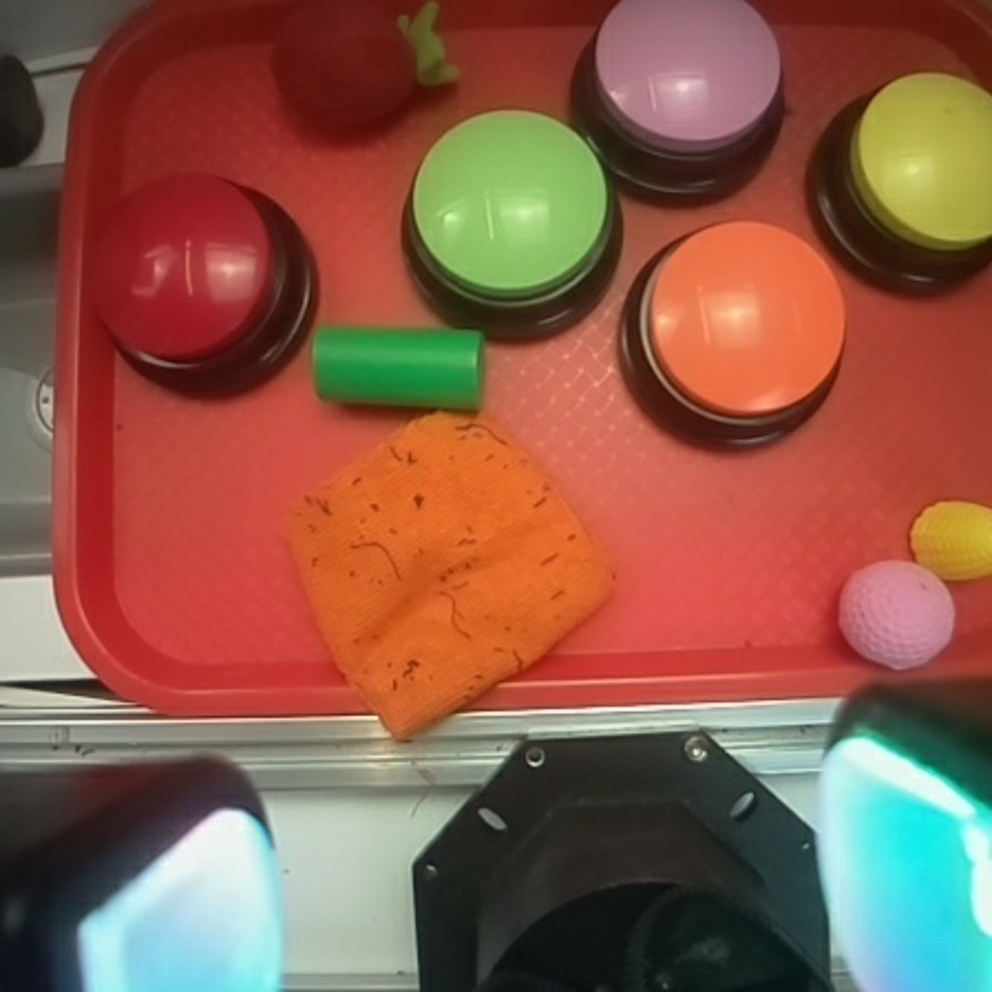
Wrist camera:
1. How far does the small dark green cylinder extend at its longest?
It comes to about 0.064 m.
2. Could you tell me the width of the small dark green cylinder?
Something like 0.029 m.
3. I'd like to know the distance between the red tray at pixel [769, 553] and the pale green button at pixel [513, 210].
roughly 0.163 m
